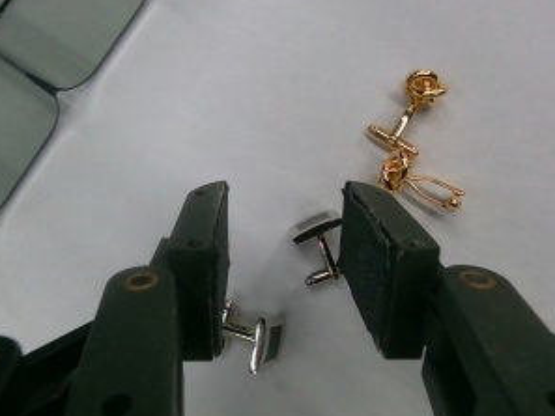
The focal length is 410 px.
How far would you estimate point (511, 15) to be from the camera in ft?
0.44

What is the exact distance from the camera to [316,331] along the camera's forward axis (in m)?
0.13

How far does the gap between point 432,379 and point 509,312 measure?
1.8 cm

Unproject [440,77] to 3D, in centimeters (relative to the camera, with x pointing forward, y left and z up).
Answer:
(13.3, -5.3, 4.3)

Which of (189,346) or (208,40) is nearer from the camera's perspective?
(189,346)

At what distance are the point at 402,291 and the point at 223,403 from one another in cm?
8.3

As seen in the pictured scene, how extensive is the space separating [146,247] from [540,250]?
0.12m

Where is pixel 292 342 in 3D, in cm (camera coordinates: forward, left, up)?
(12.9, -0.5, -4.2)

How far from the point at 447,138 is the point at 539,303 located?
56mm

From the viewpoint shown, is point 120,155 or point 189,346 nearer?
point 189,346

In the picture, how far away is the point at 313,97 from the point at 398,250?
0.08m

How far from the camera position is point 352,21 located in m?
0.14

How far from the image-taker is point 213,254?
0.08 metres

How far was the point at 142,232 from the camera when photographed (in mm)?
139

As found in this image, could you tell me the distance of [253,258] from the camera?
133 mm

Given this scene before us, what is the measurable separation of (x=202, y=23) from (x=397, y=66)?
0.231 feet

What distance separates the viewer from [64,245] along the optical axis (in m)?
0.14

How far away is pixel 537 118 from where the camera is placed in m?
0.13

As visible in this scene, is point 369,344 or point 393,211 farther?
point 369,344

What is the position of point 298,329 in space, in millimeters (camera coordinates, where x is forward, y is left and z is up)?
(129, -6, -38)

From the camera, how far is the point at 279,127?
0.14 m
